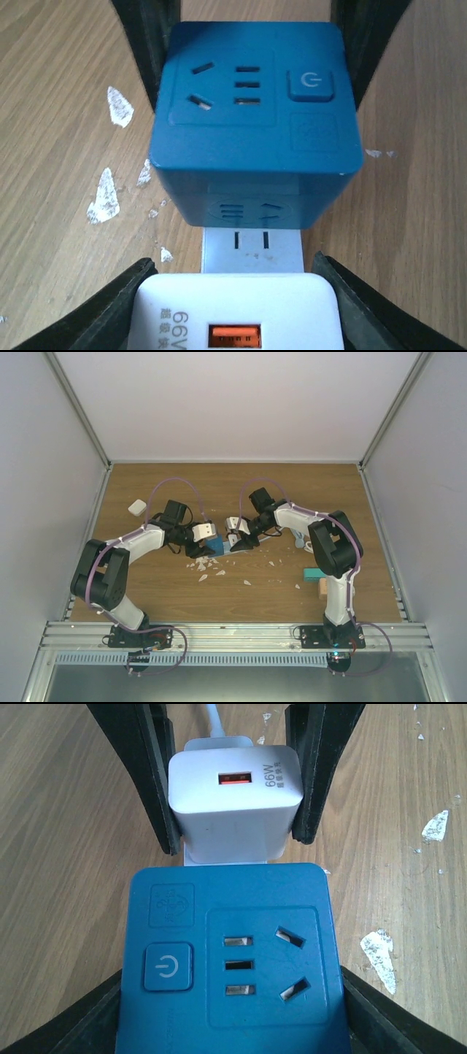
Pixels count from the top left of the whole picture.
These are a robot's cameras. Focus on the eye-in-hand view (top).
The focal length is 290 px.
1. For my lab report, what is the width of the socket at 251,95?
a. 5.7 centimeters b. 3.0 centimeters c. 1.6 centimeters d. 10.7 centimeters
a.
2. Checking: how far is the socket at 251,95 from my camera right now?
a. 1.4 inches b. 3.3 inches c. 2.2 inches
b.
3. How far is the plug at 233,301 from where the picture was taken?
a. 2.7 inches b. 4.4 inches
a.
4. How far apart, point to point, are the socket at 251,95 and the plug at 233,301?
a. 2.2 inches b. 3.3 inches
a.
